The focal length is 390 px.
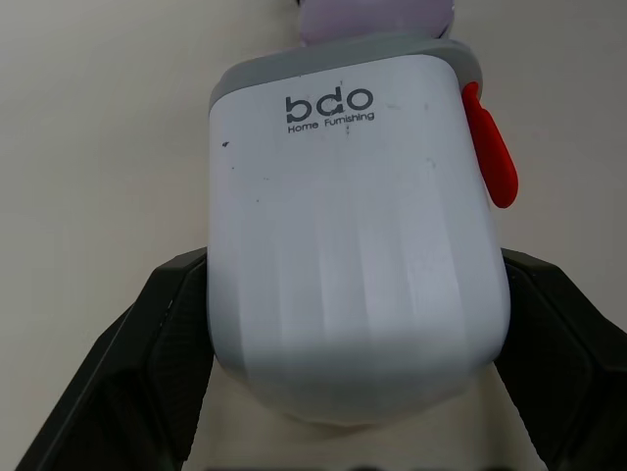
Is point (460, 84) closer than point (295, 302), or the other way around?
point (295, 302)

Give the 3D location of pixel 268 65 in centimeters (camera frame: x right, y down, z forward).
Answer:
(-1.1, -4.1, 9.3)

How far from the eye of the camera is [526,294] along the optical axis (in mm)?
72

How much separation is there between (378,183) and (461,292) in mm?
26

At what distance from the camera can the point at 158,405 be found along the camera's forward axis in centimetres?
6.2

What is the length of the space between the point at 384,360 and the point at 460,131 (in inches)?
2.05

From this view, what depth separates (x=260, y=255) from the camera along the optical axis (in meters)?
0.073

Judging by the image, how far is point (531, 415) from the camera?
7.0cm

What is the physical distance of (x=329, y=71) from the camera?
0.288 ft

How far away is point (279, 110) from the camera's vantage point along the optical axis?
0.284ft

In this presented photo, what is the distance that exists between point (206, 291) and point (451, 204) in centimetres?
5.4

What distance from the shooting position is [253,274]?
72 millimetres

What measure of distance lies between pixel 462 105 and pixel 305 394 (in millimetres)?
73

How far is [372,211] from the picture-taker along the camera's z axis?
7.3cm

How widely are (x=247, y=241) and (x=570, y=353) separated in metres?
0.059

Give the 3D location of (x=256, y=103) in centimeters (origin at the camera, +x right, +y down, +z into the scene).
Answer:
(-1.3, -3.0, 8.9)

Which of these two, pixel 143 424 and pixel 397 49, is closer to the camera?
pixel 143 424

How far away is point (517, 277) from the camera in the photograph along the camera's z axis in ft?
0.246

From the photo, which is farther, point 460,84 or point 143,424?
point 460,84

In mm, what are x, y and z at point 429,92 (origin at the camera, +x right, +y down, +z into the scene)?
(25, -31, 84)

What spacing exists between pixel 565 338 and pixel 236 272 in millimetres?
58
